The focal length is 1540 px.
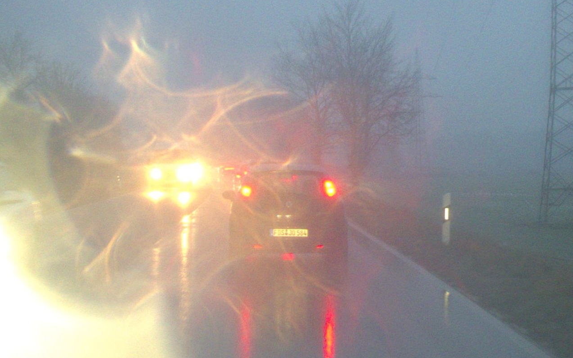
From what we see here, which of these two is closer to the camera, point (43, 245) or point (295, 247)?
point (43, 245)

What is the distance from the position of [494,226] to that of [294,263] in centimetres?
543

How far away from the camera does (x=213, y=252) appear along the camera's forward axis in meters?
20.4

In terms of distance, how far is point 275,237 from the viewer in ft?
67.1

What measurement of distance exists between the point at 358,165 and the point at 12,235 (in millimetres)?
5396

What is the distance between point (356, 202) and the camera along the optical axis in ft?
67.7

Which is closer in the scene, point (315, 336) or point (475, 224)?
point (315, 336)

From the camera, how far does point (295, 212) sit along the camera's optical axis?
20.5 meters

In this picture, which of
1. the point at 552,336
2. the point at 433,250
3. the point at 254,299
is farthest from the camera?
the point at 433,250

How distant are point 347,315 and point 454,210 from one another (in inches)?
192

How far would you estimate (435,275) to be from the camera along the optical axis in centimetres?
2473

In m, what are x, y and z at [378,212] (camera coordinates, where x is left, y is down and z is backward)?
(-1.23, 0.45, -20.54)

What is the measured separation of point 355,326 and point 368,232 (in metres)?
1.24

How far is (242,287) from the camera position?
2038cm

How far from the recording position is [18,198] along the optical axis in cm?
1702

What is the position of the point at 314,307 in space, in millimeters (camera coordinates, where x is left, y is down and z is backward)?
(-373, 1686, -20456)

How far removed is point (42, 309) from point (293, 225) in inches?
184

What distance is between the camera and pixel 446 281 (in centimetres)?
2473

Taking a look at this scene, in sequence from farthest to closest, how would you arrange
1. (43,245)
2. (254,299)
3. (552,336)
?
(254,299)
(43,245)
(552,336)

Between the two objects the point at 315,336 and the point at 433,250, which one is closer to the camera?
the point at 315,336

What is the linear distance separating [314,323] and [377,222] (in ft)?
5.13

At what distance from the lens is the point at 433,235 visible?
24719 millimetres

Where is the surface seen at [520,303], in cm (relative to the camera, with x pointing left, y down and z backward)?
(-242, 128, -1596)
